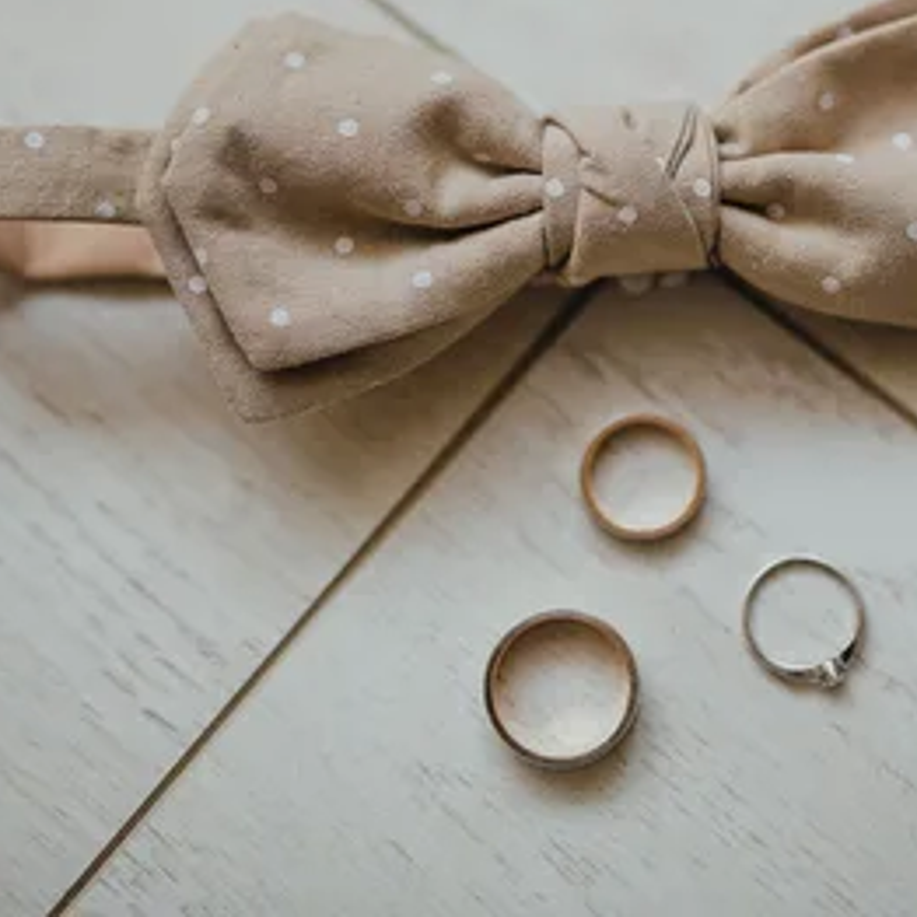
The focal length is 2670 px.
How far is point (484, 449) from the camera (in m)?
0.375
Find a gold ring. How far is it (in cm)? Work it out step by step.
Location: (628, 691)
Opposite edges: (558, 610), (568, 768)
Span in pixels = √((568 − 558)² + (768 − 610)²) = 158 px
Actual span ≈ 2.1 cm
Depth = focal length × actual span / span in pixels = 2670 × 2.1 / 158 = 35.5 cm
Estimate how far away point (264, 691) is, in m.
0.364
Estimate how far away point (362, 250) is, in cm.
36.3
